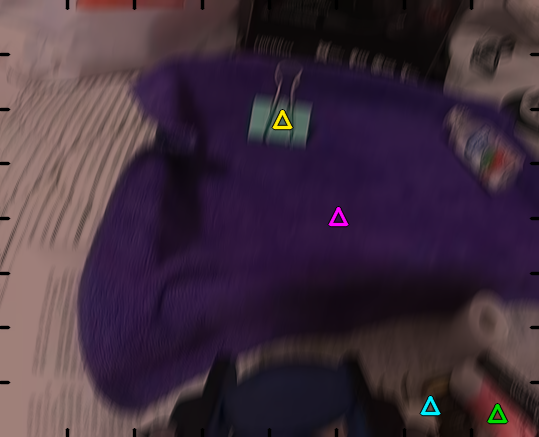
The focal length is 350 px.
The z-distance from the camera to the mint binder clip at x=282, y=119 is 10 inches.
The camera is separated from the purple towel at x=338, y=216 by 8 inches.
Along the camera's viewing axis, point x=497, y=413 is 5 inches out.
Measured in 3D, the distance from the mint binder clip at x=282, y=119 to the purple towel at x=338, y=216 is 3 inches.
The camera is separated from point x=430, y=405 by 5 inches.
